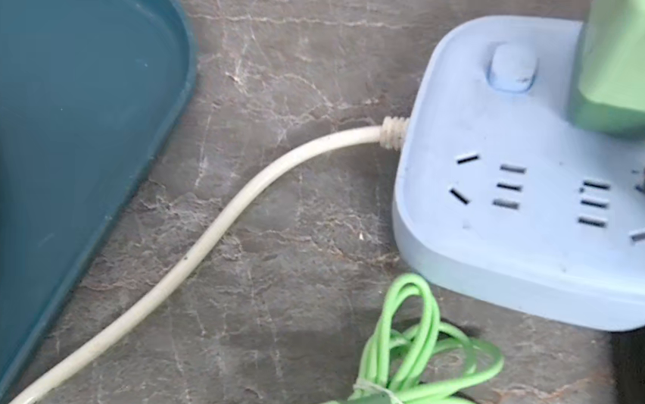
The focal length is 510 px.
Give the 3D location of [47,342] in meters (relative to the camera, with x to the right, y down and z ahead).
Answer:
(-0.101, 0.049, 0.176)

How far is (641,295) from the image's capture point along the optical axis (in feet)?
0.468

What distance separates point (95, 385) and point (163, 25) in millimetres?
133

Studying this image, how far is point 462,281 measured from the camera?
0.159m

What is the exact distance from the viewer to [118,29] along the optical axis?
0.203m

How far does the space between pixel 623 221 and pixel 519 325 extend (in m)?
0.071

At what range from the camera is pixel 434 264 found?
0.157m

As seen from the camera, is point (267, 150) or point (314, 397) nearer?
point (314, 397)

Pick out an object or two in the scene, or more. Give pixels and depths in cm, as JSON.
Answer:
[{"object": "blue power strip", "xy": [549, 216], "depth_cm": 15.0}]

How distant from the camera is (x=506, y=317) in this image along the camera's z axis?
0.675 feet

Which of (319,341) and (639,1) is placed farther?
(319,341)

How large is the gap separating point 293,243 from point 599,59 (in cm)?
11.3

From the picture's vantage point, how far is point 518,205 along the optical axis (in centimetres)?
15.2

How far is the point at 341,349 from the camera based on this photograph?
0.192m

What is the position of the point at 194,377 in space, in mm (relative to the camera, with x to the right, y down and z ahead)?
(-48, 61, 181)

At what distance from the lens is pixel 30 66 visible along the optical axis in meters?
0.196

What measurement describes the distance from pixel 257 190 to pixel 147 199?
1.69 inches

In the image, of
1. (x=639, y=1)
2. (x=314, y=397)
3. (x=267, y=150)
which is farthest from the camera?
(x=267, y=150)
